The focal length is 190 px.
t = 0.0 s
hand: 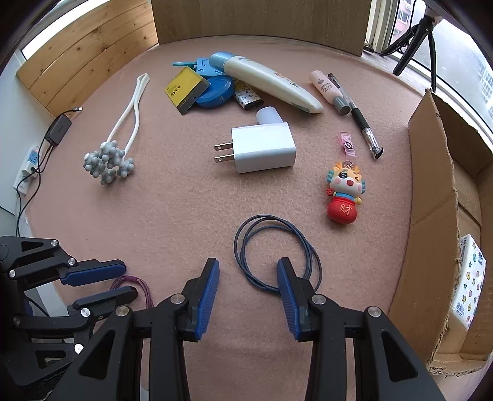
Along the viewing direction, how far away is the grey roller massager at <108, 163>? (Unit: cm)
It's roughly 14.3 centimetres from the lens.
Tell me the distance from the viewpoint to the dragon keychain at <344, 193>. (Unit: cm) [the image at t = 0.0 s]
Somewhere near 12.5 centimetres.
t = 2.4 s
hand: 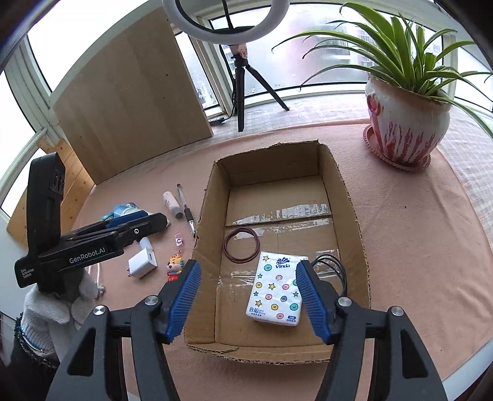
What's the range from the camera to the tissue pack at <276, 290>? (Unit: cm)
That's 17.8 centimetres.
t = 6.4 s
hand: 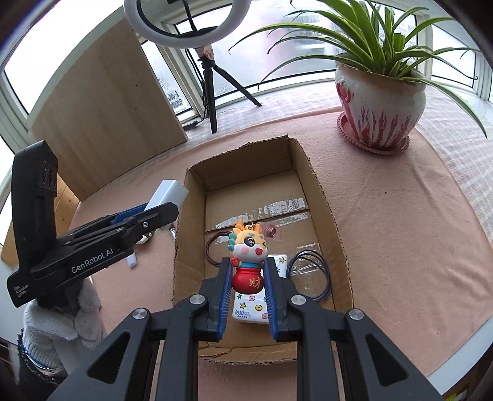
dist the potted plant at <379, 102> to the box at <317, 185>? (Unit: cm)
Straight line: 15.4 centimetres.
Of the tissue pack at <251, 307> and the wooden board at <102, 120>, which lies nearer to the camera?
The tissue pack is the nearer one.
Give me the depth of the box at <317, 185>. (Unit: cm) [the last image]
19.7 centimetres.
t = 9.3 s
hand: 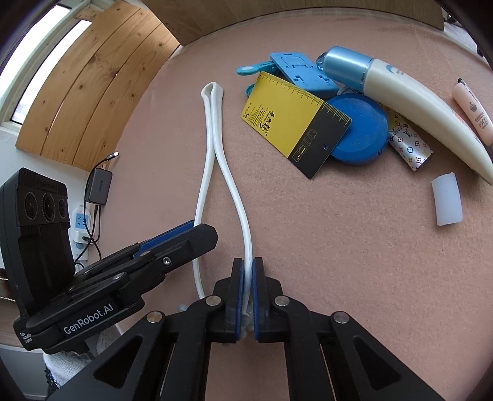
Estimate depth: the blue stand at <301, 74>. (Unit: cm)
Roughly 11.9 centimetres.
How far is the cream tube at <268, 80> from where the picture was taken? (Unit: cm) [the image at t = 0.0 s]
It's roughly 15.1 centimetres from the lens.
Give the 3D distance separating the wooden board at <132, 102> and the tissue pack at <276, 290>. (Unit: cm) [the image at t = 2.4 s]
Just about 55.4 centimetres.
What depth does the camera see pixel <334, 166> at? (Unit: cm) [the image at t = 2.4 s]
It's about 21.5 centimetres away.
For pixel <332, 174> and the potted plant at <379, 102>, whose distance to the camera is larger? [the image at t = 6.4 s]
Pixel <332, 174> is deeper.
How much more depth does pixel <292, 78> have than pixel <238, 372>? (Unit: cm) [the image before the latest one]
Estimated 29.7 centimetres.
